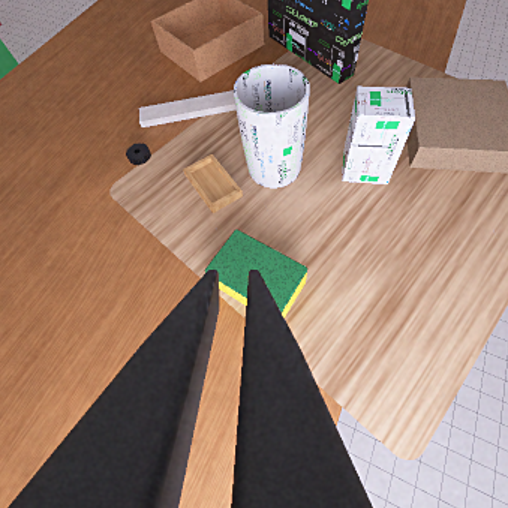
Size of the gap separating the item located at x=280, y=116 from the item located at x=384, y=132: 0.05 m
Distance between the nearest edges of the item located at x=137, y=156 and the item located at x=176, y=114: 0.04 m
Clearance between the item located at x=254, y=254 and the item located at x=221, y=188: 0.05 m
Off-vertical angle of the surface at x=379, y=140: 0°
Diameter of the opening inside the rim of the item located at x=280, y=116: 0.07 m
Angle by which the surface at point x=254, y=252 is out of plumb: 90°
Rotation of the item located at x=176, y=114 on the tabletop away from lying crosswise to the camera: 11°
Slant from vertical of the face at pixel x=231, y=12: 1°
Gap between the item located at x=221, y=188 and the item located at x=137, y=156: 0.06 m
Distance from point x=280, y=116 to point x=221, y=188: 0.13 m
